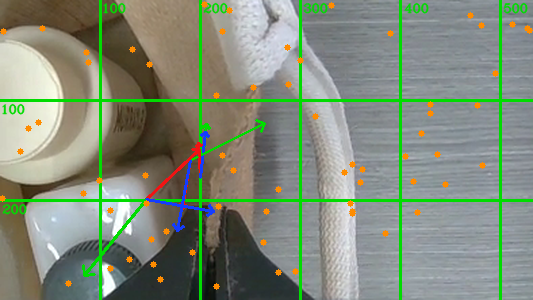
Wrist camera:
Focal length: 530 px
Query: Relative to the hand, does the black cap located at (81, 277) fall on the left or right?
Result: Left
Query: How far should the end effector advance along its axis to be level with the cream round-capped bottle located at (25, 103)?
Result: Approximately 0.058 m
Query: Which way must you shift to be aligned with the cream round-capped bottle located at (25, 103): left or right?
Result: Left
